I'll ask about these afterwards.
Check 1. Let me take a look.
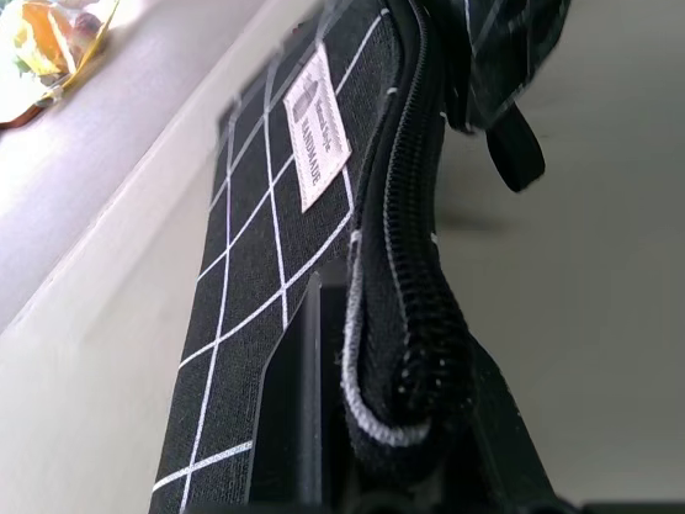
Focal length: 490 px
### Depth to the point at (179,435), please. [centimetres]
Roughly 13.2 centimetres.

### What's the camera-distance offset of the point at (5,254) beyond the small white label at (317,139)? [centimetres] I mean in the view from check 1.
by 10.4 centimetres

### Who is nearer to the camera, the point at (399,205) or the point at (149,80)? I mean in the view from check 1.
The point at (399,205), I think.

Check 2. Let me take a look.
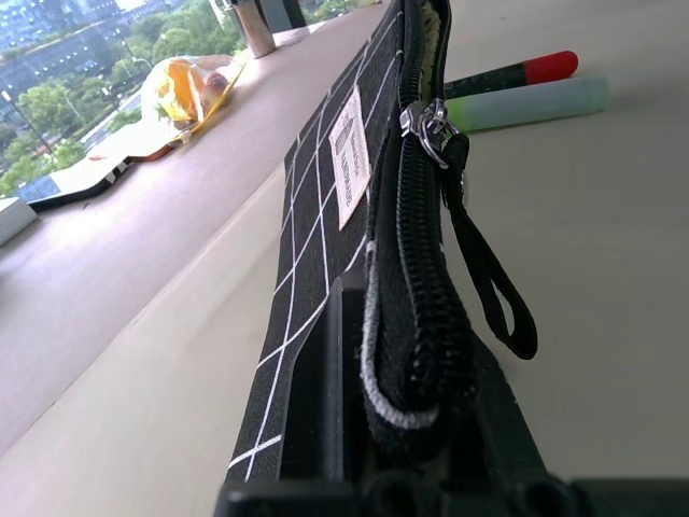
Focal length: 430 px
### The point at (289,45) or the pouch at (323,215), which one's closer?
The nearer one is the pouch at (323,215).

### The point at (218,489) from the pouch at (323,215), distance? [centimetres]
Somewhere around 9.4 centimetres.

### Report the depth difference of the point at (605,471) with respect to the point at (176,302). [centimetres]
Close to -11.6 centimetres.

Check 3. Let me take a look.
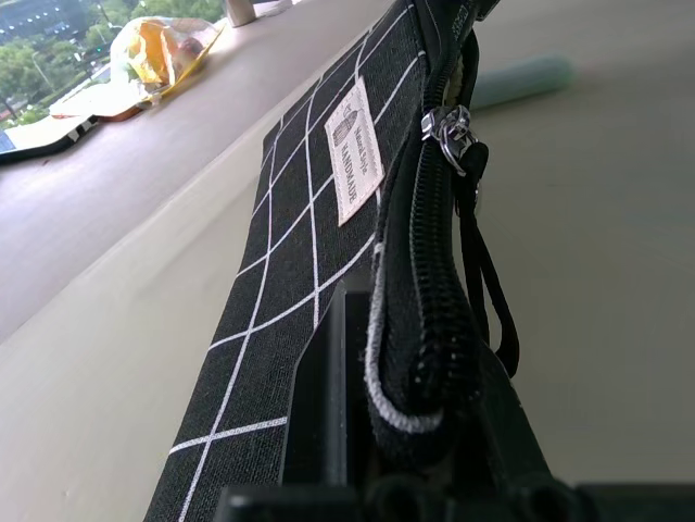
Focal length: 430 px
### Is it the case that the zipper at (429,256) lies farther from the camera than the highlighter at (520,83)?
no

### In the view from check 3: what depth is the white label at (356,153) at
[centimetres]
Depth: 15.1 centimetres.

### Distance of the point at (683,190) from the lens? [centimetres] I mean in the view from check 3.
I'd say 14.7 centimetres.

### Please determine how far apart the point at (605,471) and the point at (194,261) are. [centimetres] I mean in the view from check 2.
Roughly 21.1 centimetres in a straight line.

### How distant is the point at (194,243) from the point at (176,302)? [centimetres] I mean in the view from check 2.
They're about 5.1 centimetres apart.

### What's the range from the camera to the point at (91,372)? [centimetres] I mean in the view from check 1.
Approximately 16.6 centimetres.

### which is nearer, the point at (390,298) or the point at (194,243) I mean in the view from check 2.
It looks like the point at (390,298) is nearer.

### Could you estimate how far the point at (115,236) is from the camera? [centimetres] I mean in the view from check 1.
Roughly 22.1 centimetres.

